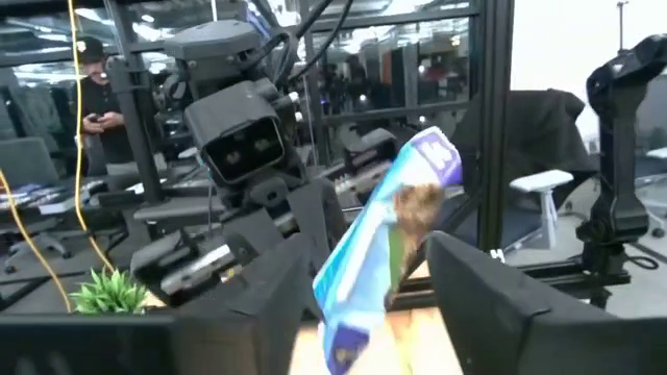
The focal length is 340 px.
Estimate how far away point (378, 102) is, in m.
3.445
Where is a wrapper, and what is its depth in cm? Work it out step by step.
Location: (355, 282)
Opposite edges: (350, 228), (406, 265)
Size in the image = √((406 − 350)² + (265 − 228)²) = 67 px
Actual size ≈ 2.9 cm
Distance from the camera = focal length × actual size / size in the image = 340 × 2.9 / 67 = 14.7 cm
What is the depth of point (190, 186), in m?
1.052
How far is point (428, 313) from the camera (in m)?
0.647
